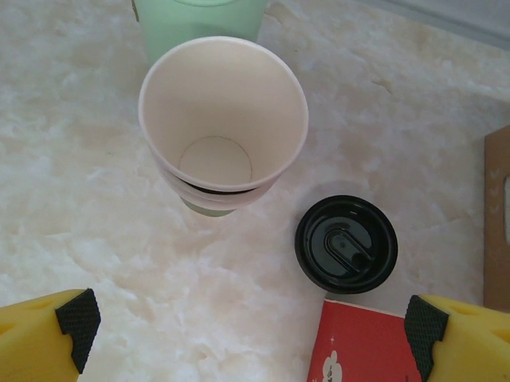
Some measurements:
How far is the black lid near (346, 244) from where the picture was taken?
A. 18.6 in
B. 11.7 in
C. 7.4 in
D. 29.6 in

B

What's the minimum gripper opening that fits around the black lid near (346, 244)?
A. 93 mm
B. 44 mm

A

